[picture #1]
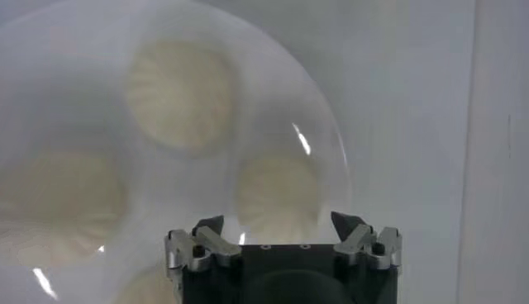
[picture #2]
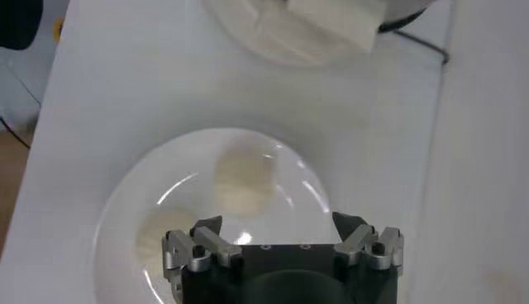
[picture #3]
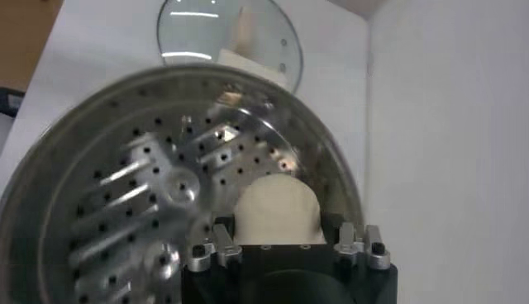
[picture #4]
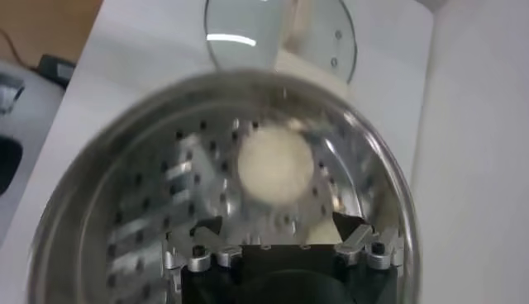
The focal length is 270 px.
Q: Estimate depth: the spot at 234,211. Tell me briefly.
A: 27.9 centimetres.
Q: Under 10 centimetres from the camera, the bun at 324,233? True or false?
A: false
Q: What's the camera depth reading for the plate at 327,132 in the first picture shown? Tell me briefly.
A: The depth is 26.5 centimetres.
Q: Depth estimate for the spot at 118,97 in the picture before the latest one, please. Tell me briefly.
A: Around 24.1 centimetres.
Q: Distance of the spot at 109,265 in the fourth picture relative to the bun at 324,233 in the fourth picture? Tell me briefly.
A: Somewhere around 21.1 centimetres.
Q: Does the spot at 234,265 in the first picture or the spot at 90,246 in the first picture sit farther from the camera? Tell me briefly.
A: It would be the spot at 90,246 in the first picture.
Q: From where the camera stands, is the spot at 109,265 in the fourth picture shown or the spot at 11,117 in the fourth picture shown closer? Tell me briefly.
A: The spot at 109,265 in the fourth picture shown is closer to the camera.
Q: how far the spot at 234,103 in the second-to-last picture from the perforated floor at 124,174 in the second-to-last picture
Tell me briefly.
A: Roughly 13.4 centimetres in a straight line.
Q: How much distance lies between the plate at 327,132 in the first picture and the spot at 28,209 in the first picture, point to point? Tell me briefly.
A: I get 24.9 centimetres.
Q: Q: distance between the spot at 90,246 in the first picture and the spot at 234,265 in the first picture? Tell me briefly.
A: Approximately 13.4 centimetres.
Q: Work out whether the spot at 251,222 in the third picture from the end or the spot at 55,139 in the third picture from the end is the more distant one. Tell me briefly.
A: The spot at 251,222 in the third picture from the end is deeper.
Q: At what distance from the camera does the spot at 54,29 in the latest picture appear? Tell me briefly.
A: Looks like 111.4 centimetres.
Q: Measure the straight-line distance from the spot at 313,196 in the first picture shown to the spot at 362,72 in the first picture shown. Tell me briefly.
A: Straight line: 14.3 centimetres.
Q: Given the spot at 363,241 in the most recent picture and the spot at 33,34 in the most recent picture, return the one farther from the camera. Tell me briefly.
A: The spot at 33,34 in the most recent picture is further.
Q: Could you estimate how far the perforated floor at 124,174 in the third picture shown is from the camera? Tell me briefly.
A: Estimated at 27.1 centimetres.
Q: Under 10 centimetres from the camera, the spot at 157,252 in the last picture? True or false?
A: false
